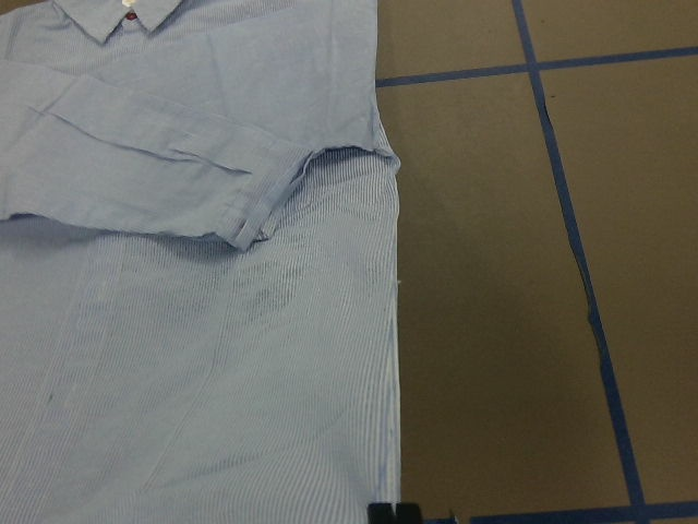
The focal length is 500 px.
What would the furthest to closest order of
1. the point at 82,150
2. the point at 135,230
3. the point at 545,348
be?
1. the point at 82,150
2. the point at 135,230
3. the point at 545,348

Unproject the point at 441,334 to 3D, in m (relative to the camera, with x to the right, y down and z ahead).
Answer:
(0.073, 0.060, 0.406)

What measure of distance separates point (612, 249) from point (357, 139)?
243mm

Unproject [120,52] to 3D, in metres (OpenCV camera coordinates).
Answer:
(-0.246, -0.222, 0.540)

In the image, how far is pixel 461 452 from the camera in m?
0.373

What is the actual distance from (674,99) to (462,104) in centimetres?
19.6

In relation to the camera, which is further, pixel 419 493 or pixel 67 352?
pixel 67 352

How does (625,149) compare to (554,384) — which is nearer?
(554,384)

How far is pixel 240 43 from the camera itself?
0.532 m

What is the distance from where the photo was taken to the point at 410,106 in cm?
49.1

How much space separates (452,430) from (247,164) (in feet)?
0.958

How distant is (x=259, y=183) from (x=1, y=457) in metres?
0.293

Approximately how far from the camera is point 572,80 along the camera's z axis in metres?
0.489

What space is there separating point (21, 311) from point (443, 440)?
1.209 feet

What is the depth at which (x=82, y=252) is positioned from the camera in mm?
450

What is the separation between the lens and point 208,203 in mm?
456

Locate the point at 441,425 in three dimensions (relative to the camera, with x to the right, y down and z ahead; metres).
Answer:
(0.068, 0.124, 0.381)

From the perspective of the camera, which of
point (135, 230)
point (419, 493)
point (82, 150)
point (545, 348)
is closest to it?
point (419, 493)

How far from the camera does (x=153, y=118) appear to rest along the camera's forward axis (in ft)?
1.629

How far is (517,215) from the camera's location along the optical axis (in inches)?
17.31

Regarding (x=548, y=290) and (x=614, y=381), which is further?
(x=548, y=290)

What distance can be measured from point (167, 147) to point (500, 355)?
35.4 cm

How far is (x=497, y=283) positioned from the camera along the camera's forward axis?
41.8 cm
